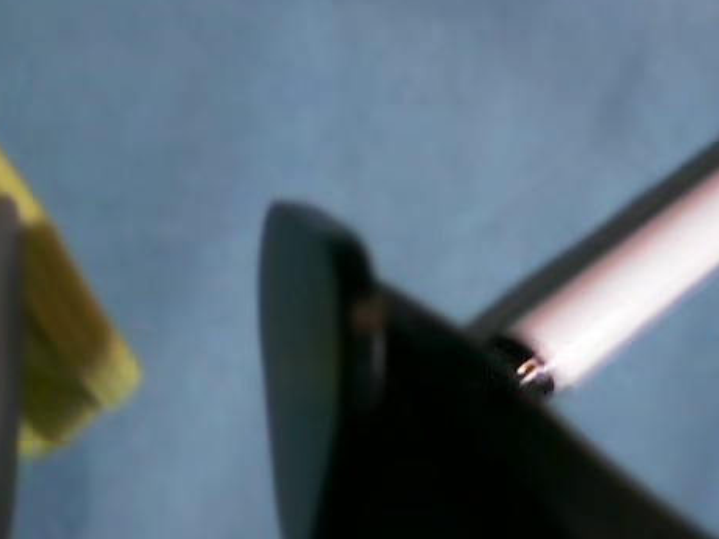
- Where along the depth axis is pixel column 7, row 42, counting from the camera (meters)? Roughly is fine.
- The depth is 0.15 meters.
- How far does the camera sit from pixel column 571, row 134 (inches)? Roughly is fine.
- Depth: 8 inches.
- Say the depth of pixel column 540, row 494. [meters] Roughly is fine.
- The camera is 0.07 meters from pixel column 540, row 494.
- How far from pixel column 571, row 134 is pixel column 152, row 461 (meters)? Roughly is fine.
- Somewhere around 0.12 meters.
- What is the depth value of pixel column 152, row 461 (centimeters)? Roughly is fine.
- About 17 centimeters.
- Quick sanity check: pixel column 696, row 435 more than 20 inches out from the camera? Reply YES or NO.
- NO
